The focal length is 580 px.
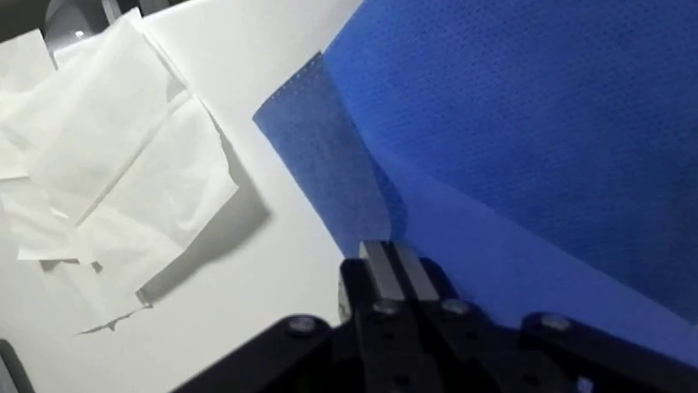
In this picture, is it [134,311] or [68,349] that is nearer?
[134,311]

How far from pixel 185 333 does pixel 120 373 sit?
126 mm

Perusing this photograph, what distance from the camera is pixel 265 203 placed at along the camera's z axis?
0.421 m

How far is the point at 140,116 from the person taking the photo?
0.413 metres

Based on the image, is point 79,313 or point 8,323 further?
point 8,323

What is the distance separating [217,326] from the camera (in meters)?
0.490

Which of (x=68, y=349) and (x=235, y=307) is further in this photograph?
(x=68, y=349)

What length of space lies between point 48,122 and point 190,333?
22.0cm

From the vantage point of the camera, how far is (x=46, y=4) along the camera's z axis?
0.690 metres

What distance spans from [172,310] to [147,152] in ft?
0.511

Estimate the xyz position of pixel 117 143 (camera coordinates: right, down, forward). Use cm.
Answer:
(-18.0, -4.2, 43.6)

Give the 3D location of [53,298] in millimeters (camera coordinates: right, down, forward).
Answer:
(-309, 107, 576)

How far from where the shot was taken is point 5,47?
45.9 centimetres

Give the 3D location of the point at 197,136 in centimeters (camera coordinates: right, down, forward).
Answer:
(-10.8, -4.3, 40.8)

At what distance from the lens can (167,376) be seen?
546 mm

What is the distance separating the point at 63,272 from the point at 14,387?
0.204 metres

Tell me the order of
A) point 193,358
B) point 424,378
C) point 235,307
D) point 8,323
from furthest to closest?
point 8,323 > point 193,358 > point 235,307 > point 424,378

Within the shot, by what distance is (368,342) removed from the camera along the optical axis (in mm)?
111

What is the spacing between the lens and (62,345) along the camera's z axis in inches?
23.66

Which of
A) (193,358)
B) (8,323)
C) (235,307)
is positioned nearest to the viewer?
(235,307)

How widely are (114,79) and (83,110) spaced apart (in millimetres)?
50

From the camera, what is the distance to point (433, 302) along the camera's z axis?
13.6cm

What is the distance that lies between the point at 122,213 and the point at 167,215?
60mm
